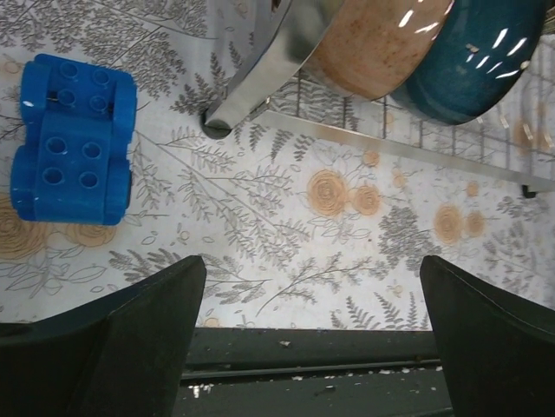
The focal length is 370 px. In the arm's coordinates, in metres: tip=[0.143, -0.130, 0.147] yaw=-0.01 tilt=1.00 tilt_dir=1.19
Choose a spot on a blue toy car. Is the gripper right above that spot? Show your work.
Blue toy car: at (71, 177)
Spot straight below the gripper: (222, 243)
Error right in the image: about -0.091 m
Error up in the image: about 0.039 m
Image right, in the arm's axes = (cos(yaw), sin(yaw)) = (cos(-0.01), sin(-0.01)) = (1.000, -0.010)
Image up, in the arm's axes = (-sin(yaw), cos(yaw)) = (0.010, 1.000)
Move = error right * image right + error up * image up = -0.091 * (1.000, -0.010) + 0.039 * (0.010, 1.000) = (-0.091, 0.040) m
New position = tip + move = (0.143, -0.130) + (-0.091, 0.040) = (0.052, -0.090) m
Length of the move = sqrt((-0.091)^2 + 0.040^2) = 0.099 m
Lined up (within 0.02 m)? 0.099 >= 0.02, so no
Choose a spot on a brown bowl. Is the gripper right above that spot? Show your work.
Brown bowl: at (375, 43)
Spot straight below the gripper: (222, 243)
Error right in the image: about 0.042 m
Error up in the image: about 0.104 m
Image right, in the arm's axes = (cos(yaw), sin(yaw)) = (cos(-0.01), sin(-0.01)) = (1.000, -0.010)
Image up, in the arm's axes = (-sin(yaw), cos(yaw)) = (0.010, 1.000)
Move = error right * image right + error up * image up = 0.042 * (1.000, -0.010) + 0.104 * (0.010, 1.000) = (0.043, 0.104) m
New position = tip + move = (0.143, -0.130) + (0.043, 0.104) = (0.186, -0.026) m
Length of the move = sqrt(0.043^2 + 0.104^2) = 0.113 m
Lined up (within 0.02 m)? 0.113 >= 0.02, so no
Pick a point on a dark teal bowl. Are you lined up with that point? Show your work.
Dark teal bowl: at (465, 76)
Spot straight below the gripper: (222, 243)
Error right in the image: about 0.113 m
Error up in the image: about 0.104 m
Image right, in the arm's axes = (cos(yaw), sin(yaw)) = (cos(-0.01), sin(-0.01)) = (1.000, -0.010)
Image up, in the arm's axes = (-sin(yaw), cos(yaw)) = (0.010, 1.000)
Move = error right * image right + error up * image up = 0.113 * (1.000, -0.010) + 0.104 * (0.010, 1.000) = (0.114, 0.103) m
New position = tip + move = (0.143, -0.130) + (0.114, 0.103) = (0.257, -0.027) m
Length of the move = sqrt(0.114^2 + 0.103^2) = 0.154 m
Lined up (within 0.02 m)? 0.154 >= 0.02, so no
